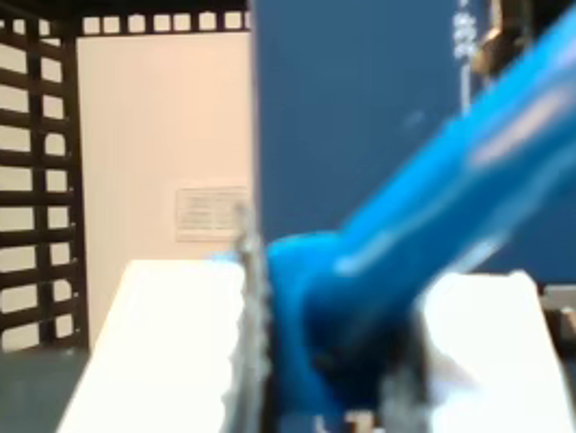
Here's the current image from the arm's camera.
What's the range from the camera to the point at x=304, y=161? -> 14.1 centimetres
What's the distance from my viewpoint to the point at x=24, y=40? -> 54.3 centimetres
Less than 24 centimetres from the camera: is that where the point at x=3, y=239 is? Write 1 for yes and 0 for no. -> 0
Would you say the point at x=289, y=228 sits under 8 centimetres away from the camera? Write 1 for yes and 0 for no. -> 0
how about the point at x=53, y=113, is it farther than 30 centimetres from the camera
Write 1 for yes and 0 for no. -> 1
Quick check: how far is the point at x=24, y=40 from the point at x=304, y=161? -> 42.1 centimetres
